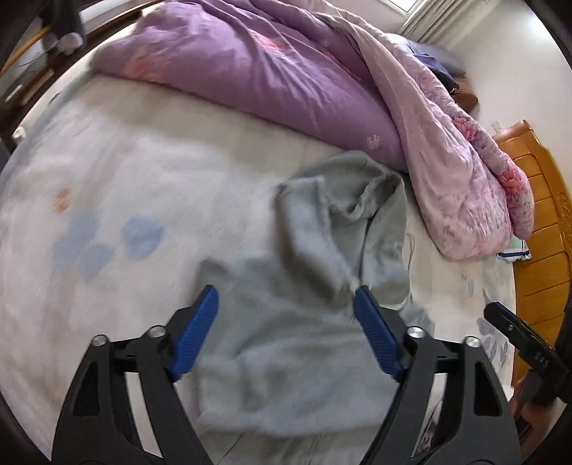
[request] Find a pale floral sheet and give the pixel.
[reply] 118,172
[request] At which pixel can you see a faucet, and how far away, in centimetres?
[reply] not in this picture
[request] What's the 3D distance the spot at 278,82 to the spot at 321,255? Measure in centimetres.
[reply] 31.6 cm
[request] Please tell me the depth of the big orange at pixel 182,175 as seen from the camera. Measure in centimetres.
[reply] not in frame
